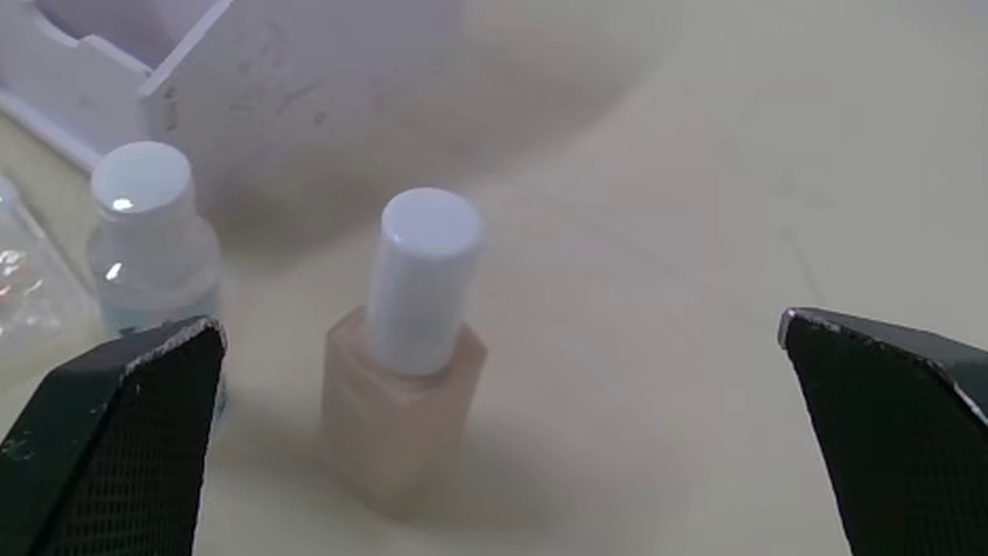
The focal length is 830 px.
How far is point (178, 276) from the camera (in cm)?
19.9
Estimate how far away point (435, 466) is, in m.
0.251
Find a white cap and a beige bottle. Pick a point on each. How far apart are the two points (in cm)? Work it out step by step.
White cap: at (428, 251), depth ≈ 18.1 cm
Beige bottle: at (405, 356), depth ≈ 20.7 cm
Offset in the image plane ≈ 2.6 cm
Depth offset = 20.7 - 18.1 = 2.6 cm
Straight-line distance = √(offset in the image plane² + depth offset²) = √(2.6² + 2.6²) = 3.7 cm
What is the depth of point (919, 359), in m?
0.076
